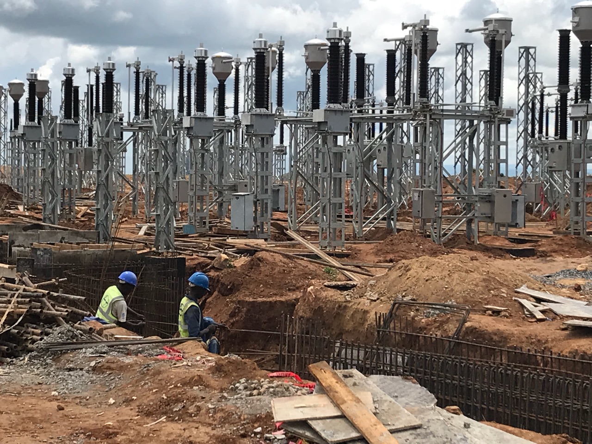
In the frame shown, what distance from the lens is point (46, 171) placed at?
28.1 metres

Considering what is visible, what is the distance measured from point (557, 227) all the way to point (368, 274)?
14.0 m

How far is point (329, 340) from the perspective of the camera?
12.2 meters

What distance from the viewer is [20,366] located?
10.3 meters

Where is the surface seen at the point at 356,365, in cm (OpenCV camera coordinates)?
(81, 192, 1189)

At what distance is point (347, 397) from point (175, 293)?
1046 cm

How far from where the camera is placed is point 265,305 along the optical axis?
18422 mm

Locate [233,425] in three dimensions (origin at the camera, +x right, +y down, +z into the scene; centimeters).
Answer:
(-55, 179, 779)

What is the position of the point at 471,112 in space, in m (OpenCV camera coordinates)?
(4.97, -3.12, 25.12)

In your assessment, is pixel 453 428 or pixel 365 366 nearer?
pixel 453 428

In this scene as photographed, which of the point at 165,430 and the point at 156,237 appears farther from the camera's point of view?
the point at 156,237

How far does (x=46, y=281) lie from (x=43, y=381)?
17.9 ft

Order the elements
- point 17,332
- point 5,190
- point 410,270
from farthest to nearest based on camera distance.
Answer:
point 5,190
point 410,270
point 17,332

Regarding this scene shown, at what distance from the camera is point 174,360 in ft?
33.4

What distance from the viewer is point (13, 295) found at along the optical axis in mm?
11750

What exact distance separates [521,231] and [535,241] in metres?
3.59

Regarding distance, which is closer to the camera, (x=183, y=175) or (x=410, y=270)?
(x=410, y=270)

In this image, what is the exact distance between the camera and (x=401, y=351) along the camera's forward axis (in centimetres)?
1155

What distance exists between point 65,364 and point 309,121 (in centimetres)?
1818

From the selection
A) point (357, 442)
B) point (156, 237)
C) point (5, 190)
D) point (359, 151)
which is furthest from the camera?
point (5, 190)

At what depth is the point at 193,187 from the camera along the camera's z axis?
105ft

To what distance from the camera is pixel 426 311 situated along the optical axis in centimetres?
1462

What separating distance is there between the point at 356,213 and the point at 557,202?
12.7 m
